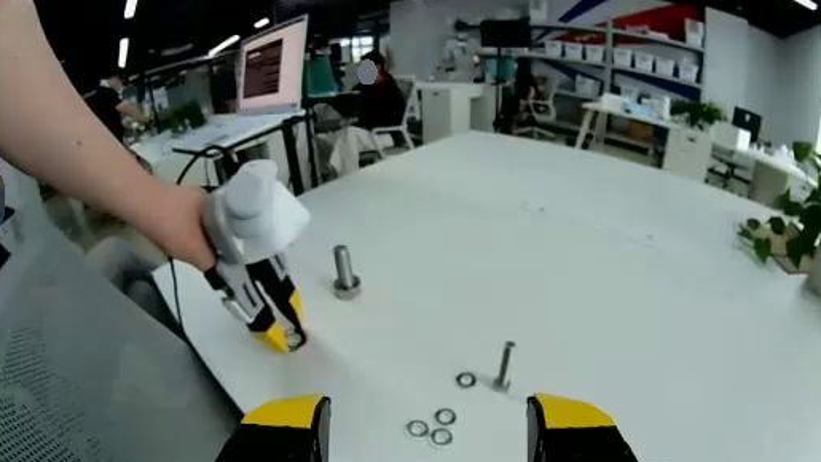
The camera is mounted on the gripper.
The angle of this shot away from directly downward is 62°.
